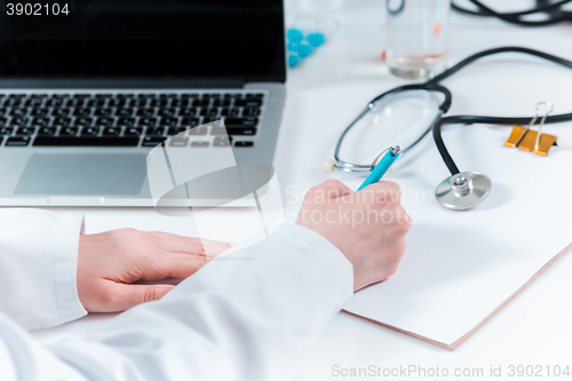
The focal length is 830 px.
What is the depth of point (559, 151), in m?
0.79
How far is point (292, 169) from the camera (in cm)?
81.7
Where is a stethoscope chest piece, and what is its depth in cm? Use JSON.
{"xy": [463, 190], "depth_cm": 74.4}
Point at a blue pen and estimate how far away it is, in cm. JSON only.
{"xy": [382, 166], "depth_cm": 70.6}
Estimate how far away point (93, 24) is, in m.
0.94
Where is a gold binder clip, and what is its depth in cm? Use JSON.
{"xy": [533, 136], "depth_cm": 80.0}
